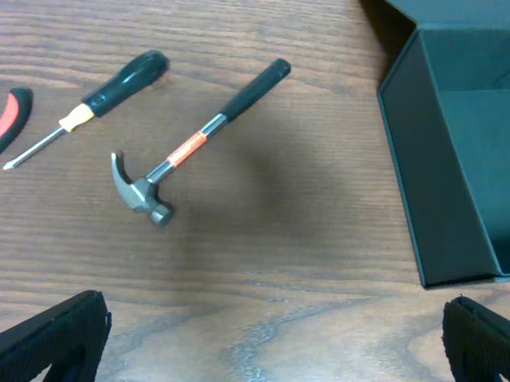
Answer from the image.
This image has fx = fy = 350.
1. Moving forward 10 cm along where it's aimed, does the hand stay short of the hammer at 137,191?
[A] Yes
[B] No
A
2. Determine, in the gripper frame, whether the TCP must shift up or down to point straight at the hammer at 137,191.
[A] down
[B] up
A
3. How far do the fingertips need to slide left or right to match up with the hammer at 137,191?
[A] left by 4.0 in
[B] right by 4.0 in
A
